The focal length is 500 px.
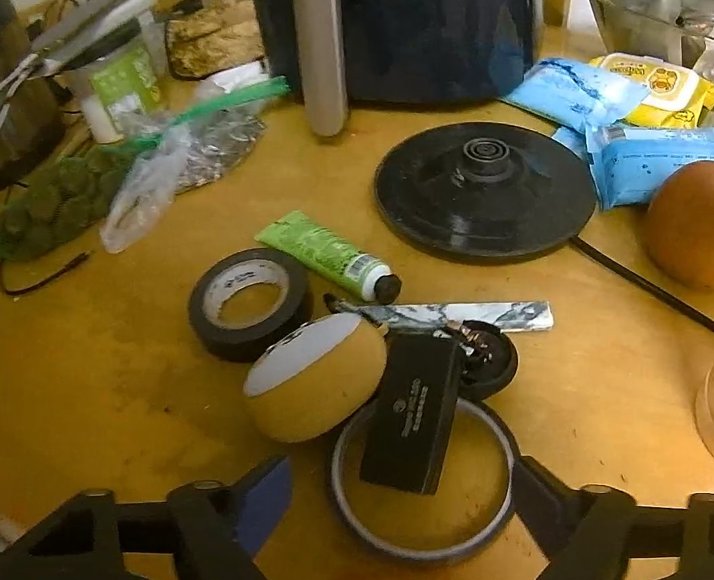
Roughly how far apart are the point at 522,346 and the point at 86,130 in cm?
56.8

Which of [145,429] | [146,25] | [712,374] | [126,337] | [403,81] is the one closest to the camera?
[712,374]

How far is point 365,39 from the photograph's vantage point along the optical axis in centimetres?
37.4

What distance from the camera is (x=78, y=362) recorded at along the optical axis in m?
0.299

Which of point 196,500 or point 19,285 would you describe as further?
point 19,285

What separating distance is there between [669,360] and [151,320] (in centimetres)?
31.4

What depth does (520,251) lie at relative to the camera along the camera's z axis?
0.279 metres

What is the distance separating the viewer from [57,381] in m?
0.290

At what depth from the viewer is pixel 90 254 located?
372mm

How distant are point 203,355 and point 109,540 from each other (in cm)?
22.5

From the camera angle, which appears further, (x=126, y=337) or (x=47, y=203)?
(x=47, y=203)

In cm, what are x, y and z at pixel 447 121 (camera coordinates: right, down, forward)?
(7.5, -14.7, 41.1)

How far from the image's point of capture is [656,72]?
355mm

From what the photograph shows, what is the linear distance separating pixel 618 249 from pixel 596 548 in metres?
0.263

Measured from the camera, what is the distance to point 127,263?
13.92 inches

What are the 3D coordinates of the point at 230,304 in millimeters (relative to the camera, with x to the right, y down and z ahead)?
(-79, 8, 307)

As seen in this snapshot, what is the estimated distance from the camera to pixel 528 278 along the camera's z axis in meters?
0.283

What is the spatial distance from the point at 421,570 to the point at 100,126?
53.9 centimetres

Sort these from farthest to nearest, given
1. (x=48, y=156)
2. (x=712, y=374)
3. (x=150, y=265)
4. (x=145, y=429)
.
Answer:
(x=48, y=156) > (x=150, y=265) > (x=145, y=429) > (x=712, y=374)

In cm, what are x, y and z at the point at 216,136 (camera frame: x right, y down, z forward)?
(-12.4, -13.7, 41.7)

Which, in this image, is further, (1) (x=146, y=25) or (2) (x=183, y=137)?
(1) (x=146, y=25)

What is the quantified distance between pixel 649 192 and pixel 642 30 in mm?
192

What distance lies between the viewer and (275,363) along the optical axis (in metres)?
0.213
